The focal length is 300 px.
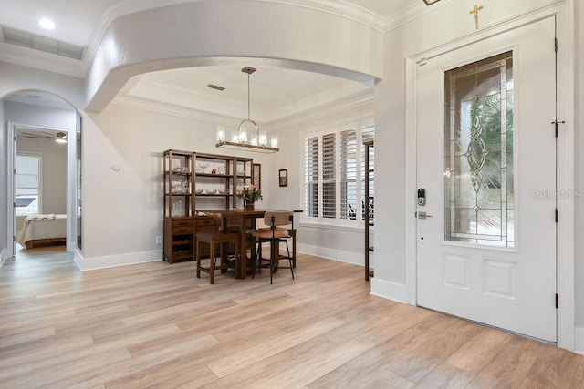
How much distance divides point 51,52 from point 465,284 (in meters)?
5.57

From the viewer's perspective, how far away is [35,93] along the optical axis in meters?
5.00

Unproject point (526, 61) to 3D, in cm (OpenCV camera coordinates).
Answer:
(179, -102, 233)

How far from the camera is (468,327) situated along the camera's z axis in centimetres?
252

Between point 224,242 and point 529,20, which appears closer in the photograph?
point 529,20

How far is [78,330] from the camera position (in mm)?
2484

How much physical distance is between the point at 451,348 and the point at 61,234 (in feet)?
25.9

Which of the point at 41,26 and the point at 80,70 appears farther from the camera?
the point at 80,70

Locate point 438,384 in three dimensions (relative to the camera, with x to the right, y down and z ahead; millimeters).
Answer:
(847, 1103, 1759)

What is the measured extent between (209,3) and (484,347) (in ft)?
11.6

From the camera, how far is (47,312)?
9.36ft

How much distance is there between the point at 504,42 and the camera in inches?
96.3

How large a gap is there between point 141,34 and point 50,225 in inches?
233

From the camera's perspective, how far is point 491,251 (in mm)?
2502

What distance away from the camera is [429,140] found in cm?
288

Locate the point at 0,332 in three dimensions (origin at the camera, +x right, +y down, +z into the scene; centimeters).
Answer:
(-235, 111, 245)

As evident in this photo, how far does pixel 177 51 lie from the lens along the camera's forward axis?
2.75m

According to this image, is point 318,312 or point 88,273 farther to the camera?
point 88,273

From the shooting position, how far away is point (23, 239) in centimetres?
644

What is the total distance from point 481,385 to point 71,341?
2.81 metres

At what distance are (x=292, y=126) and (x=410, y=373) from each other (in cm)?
505

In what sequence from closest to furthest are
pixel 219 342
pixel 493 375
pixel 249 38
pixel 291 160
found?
pixel 493 375 < pixel 219 342 < pixel 249 38 < pixel 291 160

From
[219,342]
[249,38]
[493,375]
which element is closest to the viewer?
[493,375]
